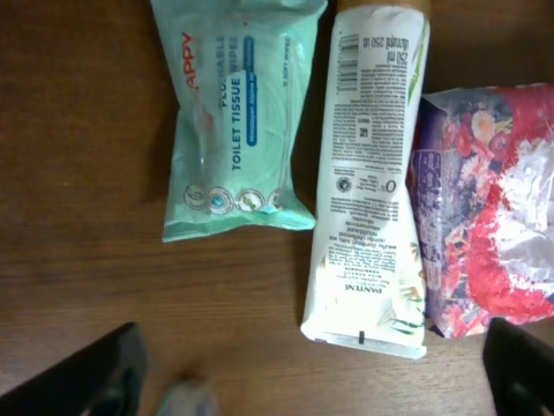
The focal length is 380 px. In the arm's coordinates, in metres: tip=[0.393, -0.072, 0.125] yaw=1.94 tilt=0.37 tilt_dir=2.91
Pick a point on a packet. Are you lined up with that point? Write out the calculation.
Packet: at (238, 44)
Where the gripper would land: (267, 230)
Offset right in the picture ≈ -0.017 m
Offset up in the picture ≈ 0.095 m
Picture right, in the arm's axes = (cos(yaw), sin(yaw)) = (cos(1.94), sin(1.94)) = (-0.361, 0.933)
Picture up, in the arm's axes = (-sin(yaw), cos(yaw)) = (-0.933, -0.361)
Move = offset right × picture right + offset up × picture up = -0.017 × (-0.361, 0.933) + 0.095 × (-0.933, -0.361) = (-0.082, -0.050) m
New position = tip + move = (0.393, -0.072) + (-0.082, -0.050) = (0.311, -0.122) m
Distance to move = √((-0.082)² + (-0.050)²) = 0.096 m
Lined up (within 0.02 m)? 0.096 ≥ 0.02, so no
